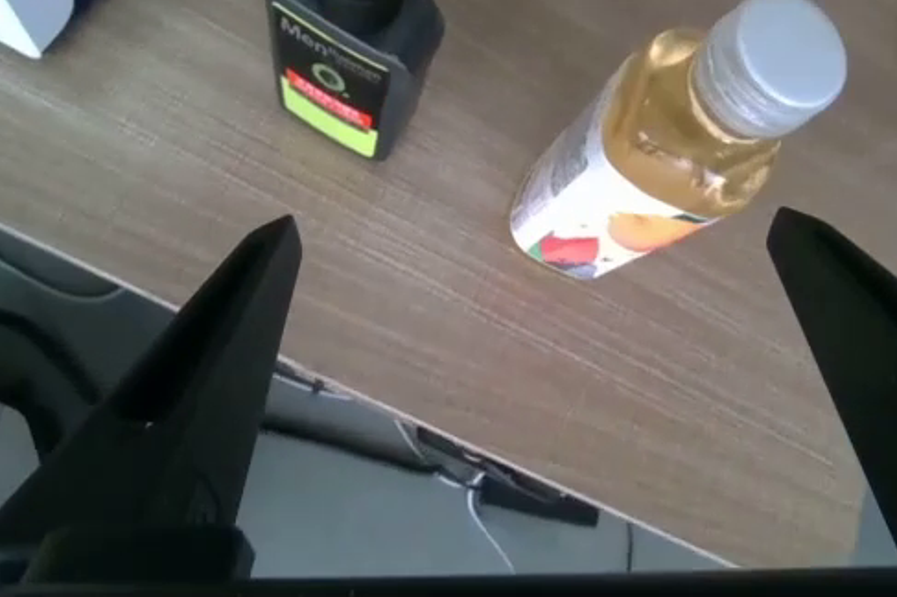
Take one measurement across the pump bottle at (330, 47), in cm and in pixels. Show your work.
Physical span: about 7.0 cm
Endpoints: (271, 47), (437, 47)
Apparent span = 437 - 271 = 166 px
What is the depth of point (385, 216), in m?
0.311
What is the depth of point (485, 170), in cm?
33.1
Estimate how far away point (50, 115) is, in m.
0.279
